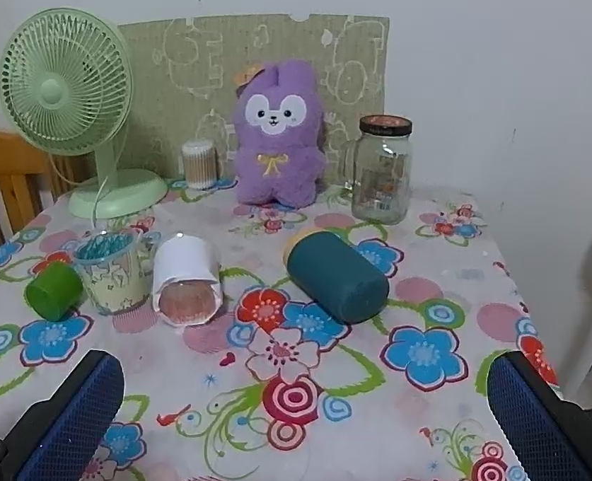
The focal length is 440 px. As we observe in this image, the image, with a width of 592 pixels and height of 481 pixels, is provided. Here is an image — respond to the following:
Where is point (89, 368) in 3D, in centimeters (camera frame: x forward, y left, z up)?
(9.8, 5.2, -3.2)

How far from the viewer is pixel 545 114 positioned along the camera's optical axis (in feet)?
2.089

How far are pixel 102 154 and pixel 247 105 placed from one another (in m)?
0.252

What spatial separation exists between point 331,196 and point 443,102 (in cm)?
24.3

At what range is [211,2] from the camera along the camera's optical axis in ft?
2.041

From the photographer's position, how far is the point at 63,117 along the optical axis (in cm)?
51.9

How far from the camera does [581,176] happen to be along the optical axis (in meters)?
0.675

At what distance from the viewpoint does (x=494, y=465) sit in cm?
26.7

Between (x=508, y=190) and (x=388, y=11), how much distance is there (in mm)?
374

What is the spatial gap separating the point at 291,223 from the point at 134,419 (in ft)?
1.195

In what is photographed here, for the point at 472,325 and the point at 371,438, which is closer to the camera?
the point at 371,438

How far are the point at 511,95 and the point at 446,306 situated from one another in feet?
1.365

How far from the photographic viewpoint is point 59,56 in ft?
1.568

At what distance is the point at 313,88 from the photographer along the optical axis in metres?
0.637

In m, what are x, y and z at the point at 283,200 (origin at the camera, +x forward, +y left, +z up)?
(0.654, 0.019, 0.060)

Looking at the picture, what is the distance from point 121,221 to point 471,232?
1.701 ft

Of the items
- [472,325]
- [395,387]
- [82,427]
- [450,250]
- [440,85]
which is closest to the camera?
[82,427]

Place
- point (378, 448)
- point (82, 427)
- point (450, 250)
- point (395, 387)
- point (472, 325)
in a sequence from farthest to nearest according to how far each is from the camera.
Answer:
1. point (450, 250)
2. point (472, 325)
3. point (395, 387)
4. point (378, 448)
5. point (82, 427)

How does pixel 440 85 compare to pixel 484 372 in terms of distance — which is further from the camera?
pixel 440 85

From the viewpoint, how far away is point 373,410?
32.5 cm

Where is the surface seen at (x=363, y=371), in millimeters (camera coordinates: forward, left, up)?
(363, -58, -114)

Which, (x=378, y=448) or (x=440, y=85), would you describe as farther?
(x=440, y=85)

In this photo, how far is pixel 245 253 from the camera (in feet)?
1.782
